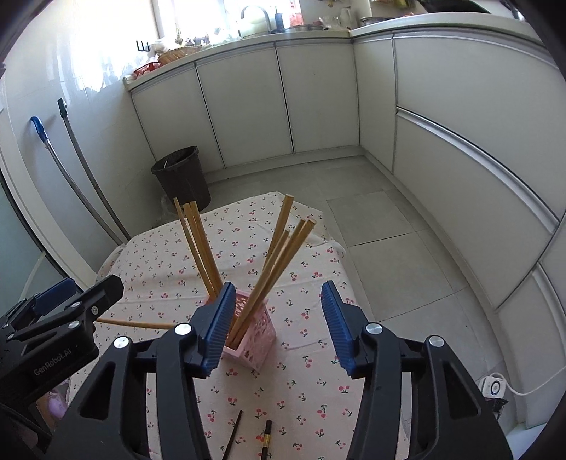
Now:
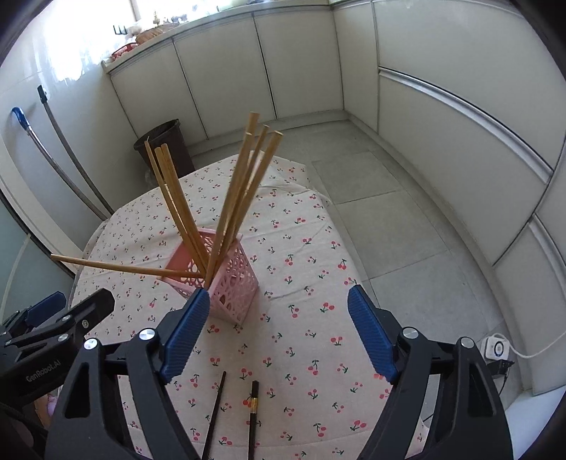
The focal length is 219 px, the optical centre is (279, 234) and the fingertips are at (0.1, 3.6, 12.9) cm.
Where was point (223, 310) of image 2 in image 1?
[244, 360]
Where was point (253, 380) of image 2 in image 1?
[267, 419]
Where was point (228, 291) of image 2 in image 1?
[252, 346]
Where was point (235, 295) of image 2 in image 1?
[256, 348]
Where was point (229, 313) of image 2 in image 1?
[249, 361]
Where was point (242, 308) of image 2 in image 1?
[261, 357]
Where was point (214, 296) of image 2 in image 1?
[241, 353]
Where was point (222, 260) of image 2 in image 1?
[250, 322]
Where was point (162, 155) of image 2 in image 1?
[190, 211]
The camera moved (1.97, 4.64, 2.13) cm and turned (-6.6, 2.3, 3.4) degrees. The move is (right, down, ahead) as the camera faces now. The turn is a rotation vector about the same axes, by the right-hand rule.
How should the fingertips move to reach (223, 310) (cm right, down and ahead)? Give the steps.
Same point in image 1: (244, 360)
Lens distortion: too large to triangulate
Depth by eye: about 22.1 cm
Right of the camera: about -6.0 cm
Down from the camera: about 8.3 cm
From the fingertips = (right, down, depth) - fingertips = (-6.0, 8.3, 22.1) - (0.1, 3.6, 12.9) = (-6.1, 4.7, 9.2) cm
Between the fingers? no
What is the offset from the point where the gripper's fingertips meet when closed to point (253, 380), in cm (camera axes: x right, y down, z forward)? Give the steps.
Same point in image 1: (267, 419)
Lens distortion: too large to triangulate
Depth by eye: about 21.2 cm
Right of the camera: about -3.0 cm
Down from the camera: about 17.1 cm
From the fingertips = (right, down, depth) - fingertips = (-3.0, 17.1, 21.2) - (0.1, 3.6, 12.9) = (-3.1, 13.5, 8.3) cm
Between the fingers? no
